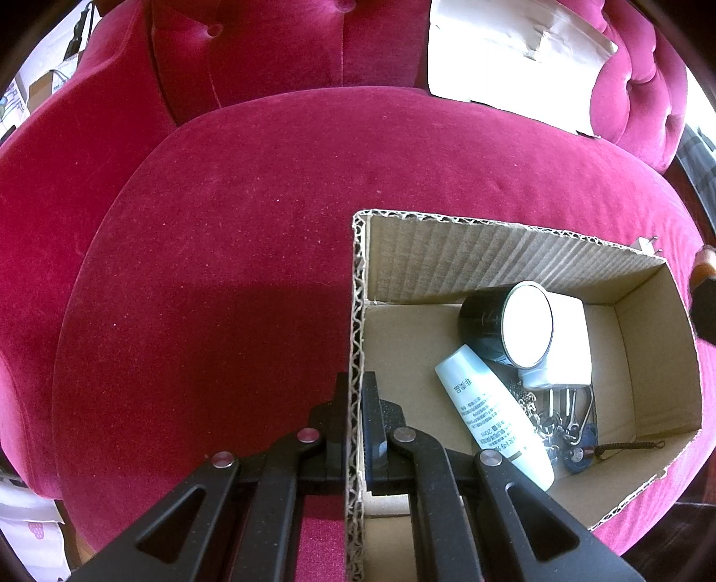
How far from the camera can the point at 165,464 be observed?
0.11 m

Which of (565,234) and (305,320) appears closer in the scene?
(565,234)

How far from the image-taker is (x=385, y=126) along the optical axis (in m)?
0.22

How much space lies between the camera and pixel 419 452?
67 mm

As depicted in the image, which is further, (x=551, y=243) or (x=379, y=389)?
(x=379, y=389)

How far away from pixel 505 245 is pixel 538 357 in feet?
0.16

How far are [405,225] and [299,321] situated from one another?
77 mm

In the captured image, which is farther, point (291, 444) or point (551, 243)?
point (551, 243)

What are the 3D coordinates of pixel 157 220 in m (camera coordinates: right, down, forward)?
(-0.166, -0.074, 0.181)

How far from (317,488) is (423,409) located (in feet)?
0.24

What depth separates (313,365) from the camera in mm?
132

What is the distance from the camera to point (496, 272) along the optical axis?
11.4 cm

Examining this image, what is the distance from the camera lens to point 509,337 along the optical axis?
3.71 inches

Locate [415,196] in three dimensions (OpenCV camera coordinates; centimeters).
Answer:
(4.3, -7.8, 17.8)

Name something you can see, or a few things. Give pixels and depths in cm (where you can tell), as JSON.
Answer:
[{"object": "open cardboard box", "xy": [505, 255], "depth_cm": 10.2}, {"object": "white block", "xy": [571, 340], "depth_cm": 10.6}, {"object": "pale blue tube", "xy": [492, 414], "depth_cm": 9.9}, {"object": "carabiner", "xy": [572, 428], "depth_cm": 10.3}, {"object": "white lid", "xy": [510, 324], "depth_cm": 9.5}, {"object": "red armrest", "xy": [53, 188]}]

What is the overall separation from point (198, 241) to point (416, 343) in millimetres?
159

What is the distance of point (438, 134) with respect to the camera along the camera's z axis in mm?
212

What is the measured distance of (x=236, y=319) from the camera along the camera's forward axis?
0.468ft
